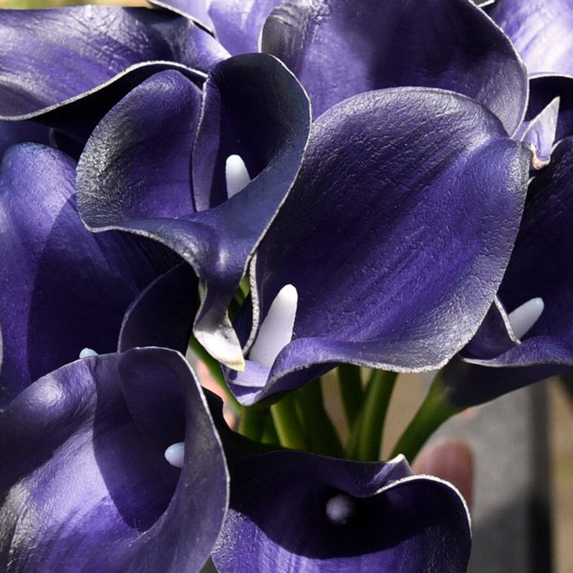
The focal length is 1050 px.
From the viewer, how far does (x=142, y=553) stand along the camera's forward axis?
22cm

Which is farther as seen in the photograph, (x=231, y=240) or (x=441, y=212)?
(x=441, y=212)

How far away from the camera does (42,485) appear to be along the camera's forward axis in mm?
235

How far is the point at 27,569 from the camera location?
0.22 m

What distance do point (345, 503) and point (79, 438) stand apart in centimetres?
7

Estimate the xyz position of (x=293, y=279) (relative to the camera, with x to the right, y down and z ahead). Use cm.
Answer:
(0, 0, 27)

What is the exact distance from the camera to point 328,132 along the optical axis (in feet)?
0.88

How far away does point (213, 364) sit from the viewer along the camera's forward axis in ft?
1.08

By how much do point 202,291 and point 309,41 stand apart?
0.36 ft

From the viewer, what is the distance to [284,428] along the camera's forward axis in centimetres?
35

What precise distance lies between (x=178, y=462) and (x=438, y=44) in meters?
0.14

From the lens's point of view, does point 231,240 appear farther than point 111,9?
No

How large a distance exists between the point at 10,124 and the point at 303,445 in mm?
141

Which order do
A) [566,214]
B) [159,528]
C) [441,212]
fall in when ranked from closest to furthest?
[159,528] → [441,212] → [566,214]

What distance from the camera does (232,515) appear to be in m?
0.25

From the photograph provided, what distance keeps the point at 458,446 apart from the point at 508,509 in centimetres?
24

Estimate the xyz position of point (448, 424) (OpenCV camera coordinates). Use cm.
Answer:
(11, 10, 73)

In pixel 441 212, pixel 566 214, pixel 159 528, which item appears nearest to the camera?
pixel 159 528

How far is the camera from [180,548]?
8.3 inches

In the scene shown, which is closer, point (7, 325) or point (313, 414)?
point (7, 325)

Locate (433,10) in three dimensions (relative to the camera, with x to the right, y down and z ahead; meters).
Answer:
(0.04, -0.08, 0.30)

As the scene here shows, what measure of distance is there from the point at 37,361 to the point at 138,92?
7cm

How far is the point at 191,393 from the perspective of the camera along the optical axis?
0.73 ft
